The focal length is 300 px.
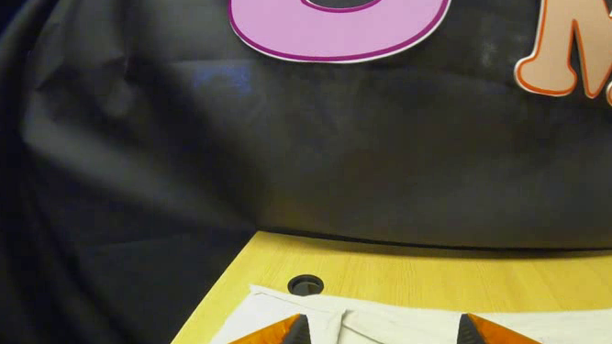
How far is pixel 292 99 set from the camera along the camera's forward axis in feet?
1.06

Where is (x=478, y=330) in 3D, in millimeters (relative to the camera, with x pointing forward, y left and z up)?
(96, -73, -82)

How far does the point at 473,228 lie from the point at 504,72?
0.726ft

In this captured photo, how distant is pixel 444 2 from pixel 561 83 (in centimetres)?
14.3

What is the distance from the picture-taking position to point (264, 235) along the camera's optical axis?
1.552 feet

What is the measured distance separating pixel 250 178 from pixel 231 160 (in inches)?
1.62

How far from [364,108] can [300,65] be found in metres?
0.09

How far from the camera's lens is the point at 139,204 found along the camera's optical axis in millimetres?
551

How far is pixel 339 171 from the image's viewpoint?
36.0 cm

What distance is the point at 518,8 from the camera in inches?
7.04

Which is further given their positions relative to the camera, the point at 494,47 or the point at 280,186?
the point at 280,186

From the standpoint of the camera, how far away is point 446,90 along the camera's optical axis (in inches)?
9.95

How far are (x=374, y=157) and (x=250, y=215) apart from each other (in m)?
0.24

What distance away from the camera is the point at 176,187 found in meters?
0.50

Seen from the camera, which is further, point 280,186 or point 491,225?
point 280,186

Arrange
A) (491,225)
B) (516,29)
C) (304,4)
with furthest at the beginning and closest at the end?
(491,225)
(304,4)
(516,29)

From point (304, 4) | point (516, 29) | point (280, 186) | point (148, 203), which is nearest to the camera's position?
point (516, 29)

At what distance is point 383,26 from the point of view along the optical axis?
0.24m

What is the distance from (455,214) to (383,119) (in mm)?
159

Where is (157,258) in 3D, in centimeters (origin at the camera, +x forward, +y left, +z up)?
(58.5, 35.3, -20.4)

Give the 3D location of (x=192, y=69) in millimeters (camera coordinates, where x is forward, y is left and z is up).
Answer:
(339, 154, 148)

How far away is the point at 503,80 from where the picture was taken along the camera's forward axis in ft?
0.72

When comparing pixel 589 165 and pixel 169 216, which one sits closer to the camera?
pixel 589 165
